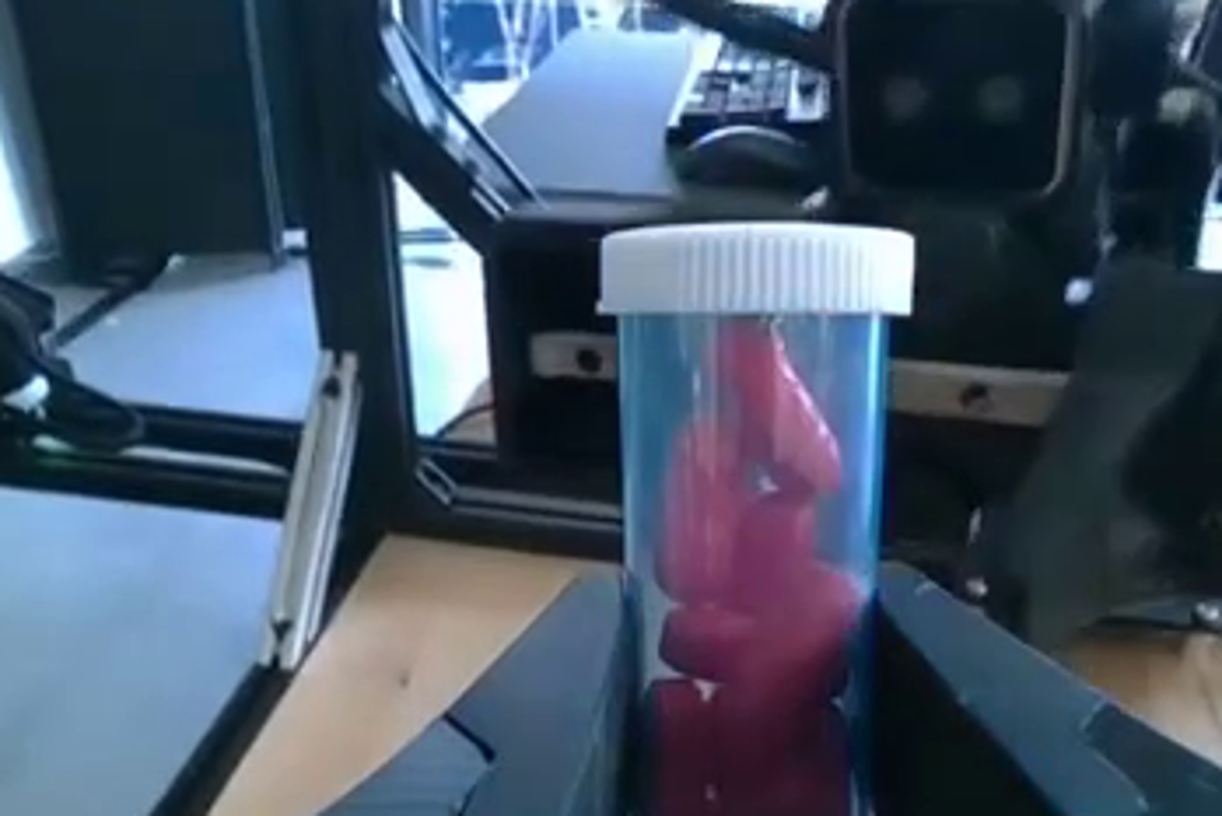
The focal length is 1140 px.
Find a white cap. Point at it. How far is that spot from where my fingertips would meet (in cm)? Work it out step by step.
Where the fingertips would meet: at (750, 614), depth ≈ 10.9 cm
White cap: at (698, 267), depth ≈ 9.1 cm
Forward = object depth − fingertip depth = 9.1 − 10.9 = -1.8 cm
Right of the fingertips ≈ -0.6 cm
Down from the fingertips ≈ -3.1 cm
Distance = √(forward² + right² + down²) = √((-1.8)² + (-0.6)² + (-3.1)²) = 3.6 cm
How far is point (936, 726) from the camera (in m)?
0.08
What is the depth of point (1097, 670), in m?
0.53
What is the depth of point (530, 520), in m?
0.60
